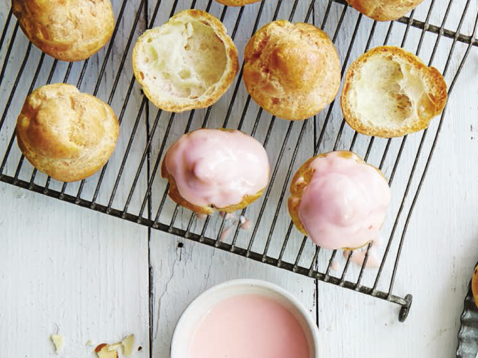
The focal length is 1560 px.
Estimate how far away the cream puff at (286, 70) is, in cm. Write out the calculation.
Endpoints: (286, 20), (286, 119)
Real size ~ 5.4 cm
Apparent size = 119 - 20 = 99 px
Distance from the camera = focal length * real size / apparent size = 1560 * 5.4 / 99 = 85.1 cm
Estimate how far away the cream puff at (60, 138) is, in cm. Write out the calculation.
Endpoints: (15, 130), (118, 130)
Real size ~ 5.5 cm
Apparent size = 118 - 15 = 103 px
Distance from the camera = focal length * real size / apparent size = 1560 * 5.5 / 103 = 83.3 cm
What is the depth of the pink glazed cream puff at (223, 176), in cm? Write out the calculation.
Endpoints: (161, 171), (270, 171)
Real size ~ 5.9 cm
Apparent size = 270 - 161 = 109 px
Distance from the camera = focal length * real size / apparent size = 1560 * 5.9 / 109 = 84.4 cm
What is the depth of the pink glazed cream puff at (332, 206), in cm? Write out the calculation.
Endpoints: (287, 200), (389, 200)
Real size ~ 5.5 cm
Apparent size = 389 - 287 = 102 px
Distance from the camera = focal length * real size / apparent size = 1560 * 5.5 / 102 = 84.1 cm
